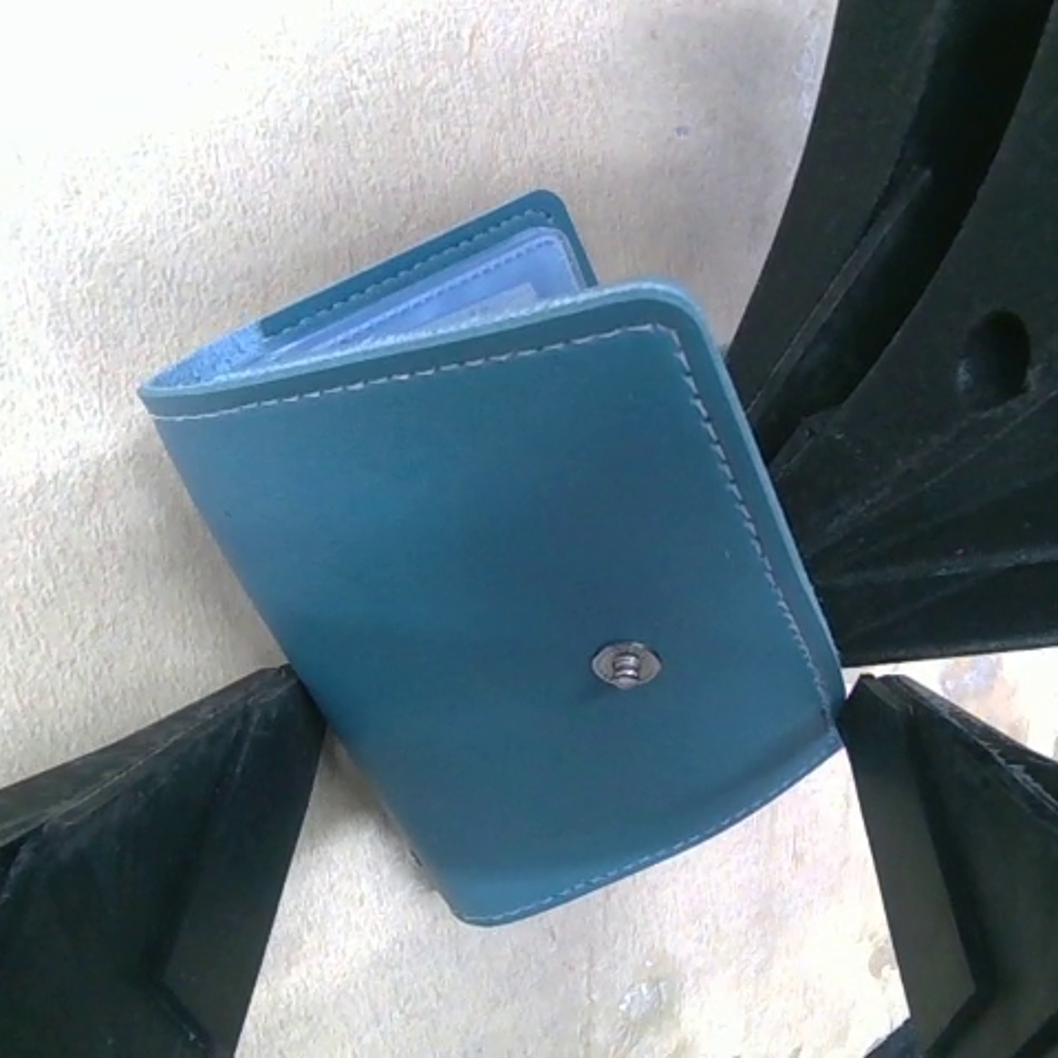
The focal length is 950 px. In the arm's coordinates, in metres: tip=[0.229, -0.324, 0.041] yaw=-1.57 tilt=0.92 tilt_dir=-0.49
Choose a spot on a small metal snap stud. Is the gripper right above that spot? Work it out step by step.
Small metal snap stud: at (629, 666)
Going straight down, the gripper lands at: (499, 657)
Gap right in the image ≈ -0.008 m (as if seen from straight overhead; perspective puts the point's pixel right of the landing spot)
Gap up in the image ≈ 0.008 m
Image right, in the arm's axes = (cos(yaw), sin(yaw)) = (cos(-1.57), sin(-1.57)) = (0.001, -1.000)
Image up, in the arm's axes = (-sin(yaw), cos(yaw)) = (1.000, 0.001)
Move = gap right × image right + gap up × image up = -0.008 × (0.001, -1.000) + 0.008 × (1.000, 0.001) = (0.008, 0.008) m
Goal = tip + move = (0.229, -0.324) + (0.008, 0.008) = (0.237, -0.316) m
Length of the move = √(0.008² + 0.008²) = 0.011 m
Lined up (within 0.02 m)? 0.011 < 0.02, so yes
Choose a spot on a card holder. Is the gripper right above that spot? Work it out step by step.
Card holder: at (459, 446)
Going straight down, the gripper lands at: (499, 657)
Gap right in the image ≈ -0.032 m
Gap up in the image ≈ 0.036 m
Image right, in the arm's axes = (cos(yaw), sin(yaw)) = (cos(-1.57), sin(-1.57)) = (0.001, -1.000)
Image up, in the arm's axes = (-sin(yaw), cos(yaw)) = (1.000, 0.001)
Move = gap right × image right + gap up × image up = -0.032 × (0.001, -1.000) + 0.036 × (1.000, 0.001) = (0.036, 0.032) m
Goal = tip + move = (0.229, -0.324) + (0.036, 0.032) = (0.265, -0.292) m
Length of the move = √(0.036² + 0.032²) = 0.048 m
Lined up (within 0.02 m)? 0.048 ≥ 0.02, so no
